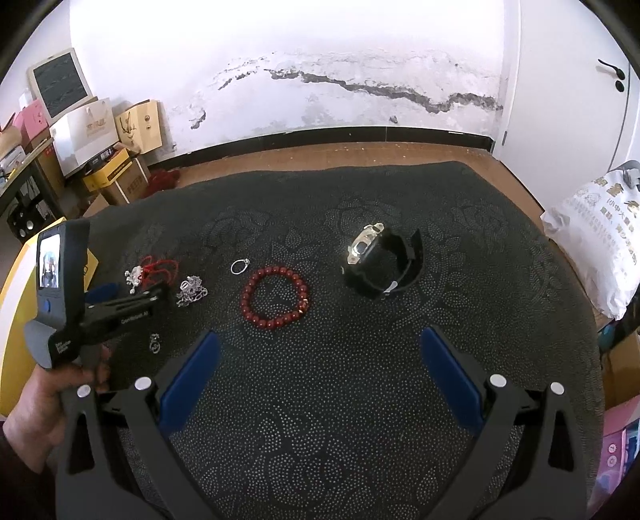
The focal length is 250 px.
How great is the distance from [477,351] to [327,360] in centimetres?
13.2

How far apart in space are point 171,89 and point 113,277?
58.11 inches

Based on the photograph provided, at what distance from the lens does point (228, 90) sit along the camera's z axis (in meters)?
1.107

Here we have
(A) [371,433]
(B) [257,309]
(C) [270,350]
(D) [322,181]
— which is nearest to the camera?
(A) [371,433]

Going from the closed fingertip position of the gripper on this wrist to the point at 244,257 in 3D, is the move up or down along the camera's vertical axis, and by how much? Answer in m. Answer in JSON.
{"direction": "up", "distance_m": 0.043}

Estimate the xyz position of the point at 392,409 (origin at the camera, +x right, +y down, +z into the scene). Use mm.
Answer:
(53, 110, 155)

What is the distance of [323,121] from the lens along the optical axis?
1308 millimetres

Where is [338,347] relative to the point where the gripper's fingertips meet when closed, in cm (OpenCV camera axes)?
(1.3, 3.3, 6.3)

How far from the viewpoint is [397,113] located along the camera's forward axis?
124.7 centimetres

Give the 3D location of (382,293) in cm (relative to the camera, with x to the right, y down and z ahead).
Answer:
(5.0, 2.5, 19.7)

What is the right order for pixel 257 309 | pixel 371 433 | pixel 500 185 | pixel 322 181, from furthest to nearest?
1. pixel 500 185
2. pixel 322 181
3. pixel 257 309
4. pixel 371 433

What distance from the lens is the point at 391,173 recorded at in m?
0.348

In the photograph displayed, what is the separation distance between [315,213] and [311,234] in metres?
0.036

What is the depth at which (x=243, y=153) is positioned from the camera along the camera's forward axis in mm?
1446

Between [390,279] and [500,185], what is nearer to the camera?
[390,279]

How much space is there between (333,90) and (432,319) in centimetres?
141.1

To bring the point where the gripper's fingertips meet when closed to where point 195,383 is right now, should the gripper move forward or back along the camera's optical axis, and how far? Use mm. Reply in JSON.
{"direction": "back", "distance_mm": 50}

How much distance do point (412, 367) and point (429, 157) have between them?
4.637 feet

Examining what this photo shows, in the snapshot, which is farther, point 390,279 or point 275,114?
point 275,114

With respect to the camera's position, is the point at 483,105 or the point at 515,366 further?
the point at 483,105

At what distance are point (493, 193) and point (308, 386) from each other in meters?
0.377

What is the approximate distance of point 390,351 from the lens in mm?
186

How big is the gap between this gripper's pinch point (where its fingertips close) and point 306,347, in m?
0.073

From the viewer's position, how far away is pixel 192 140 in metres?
1.332

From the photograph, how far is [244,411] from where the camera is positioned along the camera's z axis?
160 millimetres

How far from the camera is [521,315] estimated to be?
0.607ft

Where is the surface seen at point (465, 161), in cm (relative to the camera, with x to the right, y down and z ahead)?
(88.4, -62.9, 123.6)
